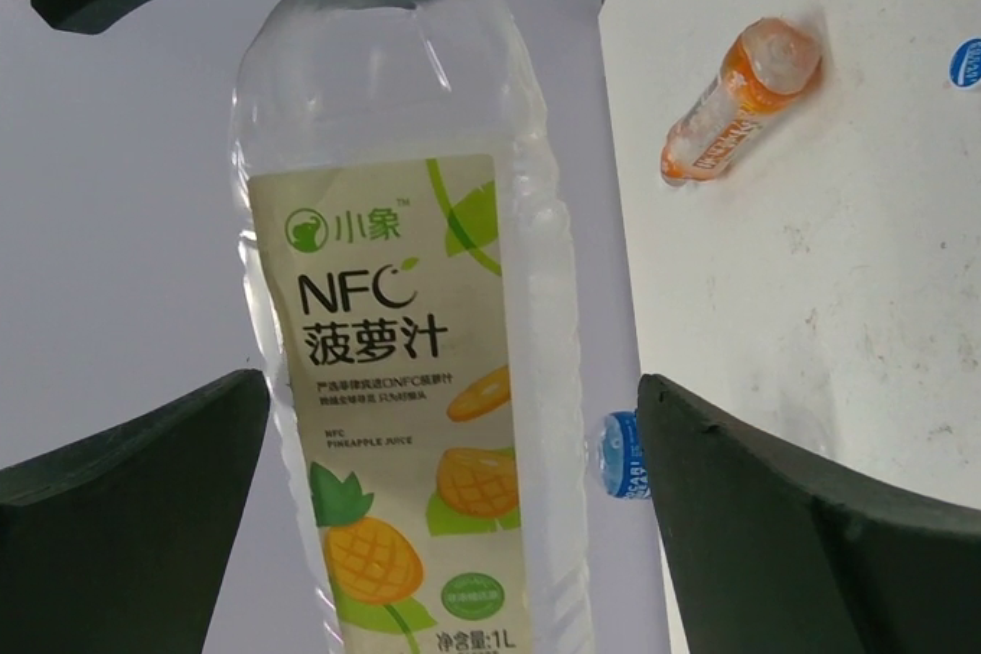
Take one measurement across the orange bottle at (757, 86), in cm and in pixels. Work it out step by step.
True size ≈ 16.0 cm
Endpoints: (688, 181), (800, 29)
Size in the image = sqrt((800 - 688)^2 + (181 - 29)^2) = 189 px
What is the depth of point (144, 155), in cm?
80.0
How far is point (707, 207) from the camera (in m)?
0.647
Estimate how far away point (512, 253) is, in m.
0.134
